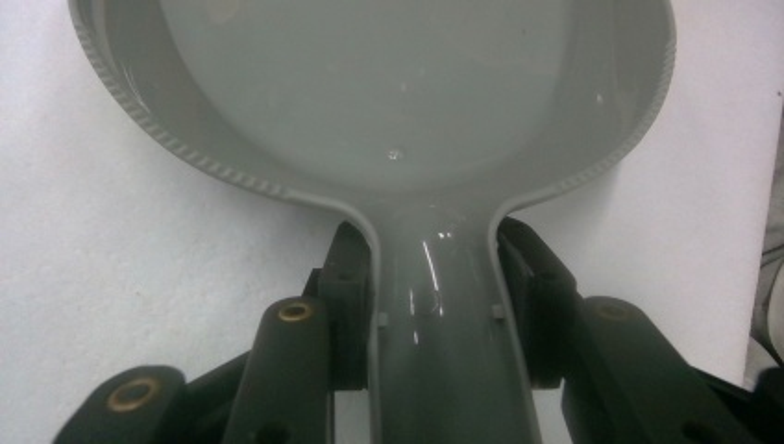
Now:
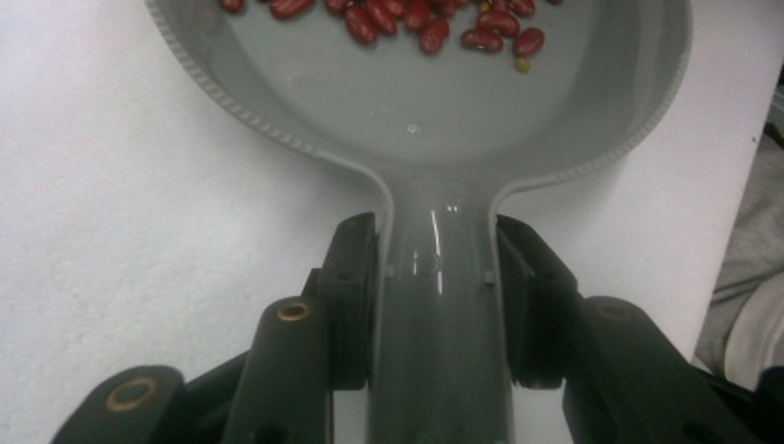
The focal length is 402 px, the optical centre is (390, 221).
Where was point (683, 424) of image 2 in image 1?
on the gripper
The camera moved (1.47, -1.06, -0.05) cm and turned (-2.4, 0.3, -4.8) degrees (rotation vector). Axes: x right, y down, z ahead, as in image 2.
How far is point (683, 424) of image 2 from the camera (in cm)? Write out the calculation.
Same point in image 1: it moves with the camera, so can't triangulate
Estimated depth ~ 4.7 cm
